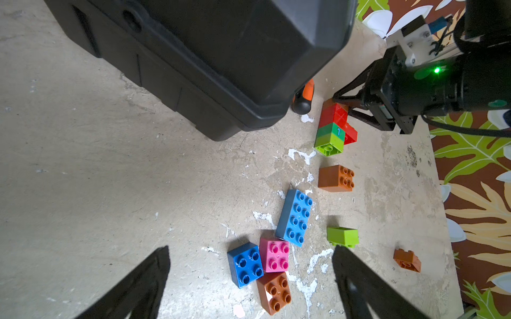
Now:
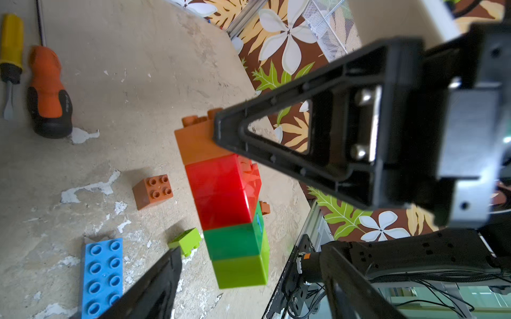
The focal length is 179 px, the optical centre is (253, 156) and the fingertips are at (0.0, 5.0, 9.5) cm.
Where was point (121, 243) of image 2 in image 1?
[311, 203]
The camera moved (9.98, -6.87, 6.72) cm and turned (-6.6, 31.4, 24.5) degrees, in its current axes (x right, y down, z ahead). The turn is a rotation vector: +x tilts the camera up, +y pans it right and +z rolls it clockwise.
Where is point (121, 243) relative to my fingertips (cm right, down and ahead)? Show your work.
In image 1: (311, 203)
Lens distortion: small
Without the rotation = (311, 203) rotated by (6.6, -31.4, -24.5) degrees = (222, 174)
Disparity in x = 222 - 121 = 101 px
Pixels from centre = 222 - 253 = -31 px
Depth = (focal length * move right - pixels from centre * move ahead) / disparity = (179 * 9.98 - (-31) * 6.72) / 101 = (1786.42 - (-208.32)) / 101 = 1994.74 / 101 = 19.7 cm
Right of the camera: about -14.5 cm
Down from the camera: about 9.0 cm
From the fingertips = (right, down, depth) - fingertips = (-14.5, 9.0, 19.7) - (0.0, 5.0, 9.5) = (-14.5, 4.0, 10.2) cm
Between the fingers? no
